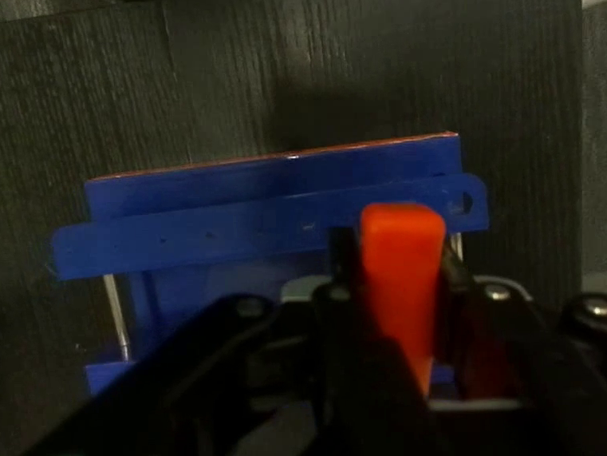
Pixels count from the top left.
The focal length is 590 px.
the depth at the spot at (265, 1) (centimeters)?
The z-distance from the camera to the spot at (265, 1) is 29.5 cm.
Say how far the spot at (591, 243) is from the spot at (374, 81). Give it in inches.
In the real scene, the spot at (591, 243) and the spot at (374, 81) are separated by 42.5 in, point to point.
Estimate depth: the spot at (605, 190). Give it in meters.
The camera sees the spot at (605, 190) at a depth of 1.196 m.
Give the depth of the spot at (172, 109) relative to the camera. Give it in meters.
The depth of the spot at (172, 109) is 0.307 m.
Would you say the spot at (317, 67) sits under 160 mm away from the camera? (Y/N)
N
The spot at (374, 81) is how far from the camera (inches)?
The z-distance from the camera to the spot at (374, 81) is 11.7 in.
